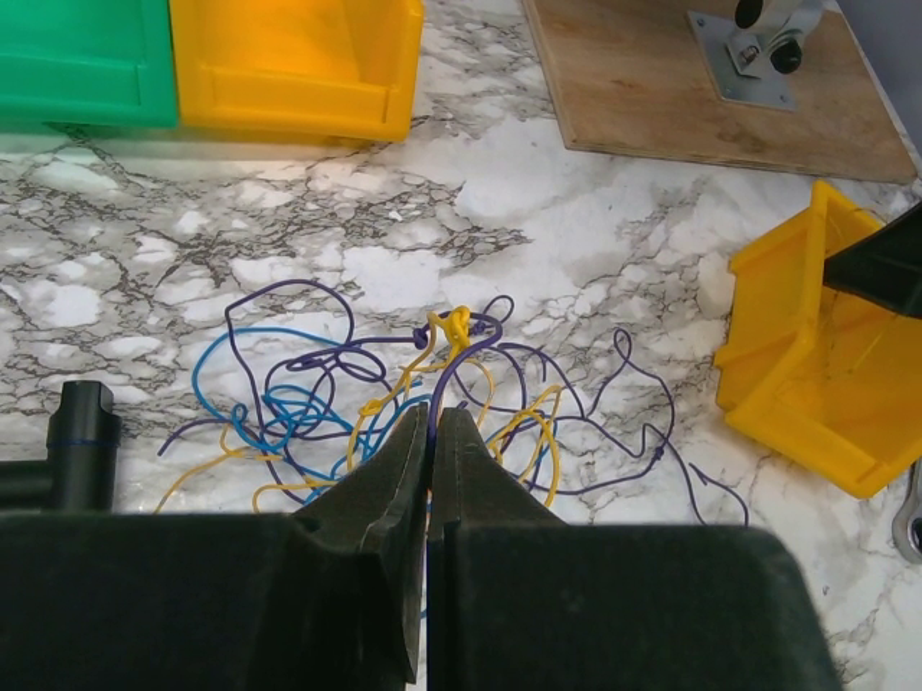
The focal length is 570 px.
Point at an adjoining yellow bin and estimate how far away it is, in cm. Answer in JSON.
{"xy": [821, 366], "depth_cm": 44.0}
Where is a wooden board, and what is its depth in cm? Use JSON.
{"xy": [628, 78], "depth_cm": 45.1}
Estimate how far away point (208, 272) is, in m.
0.285
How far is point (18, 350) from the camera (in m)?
0.242
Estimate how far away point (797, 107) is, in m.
0.537
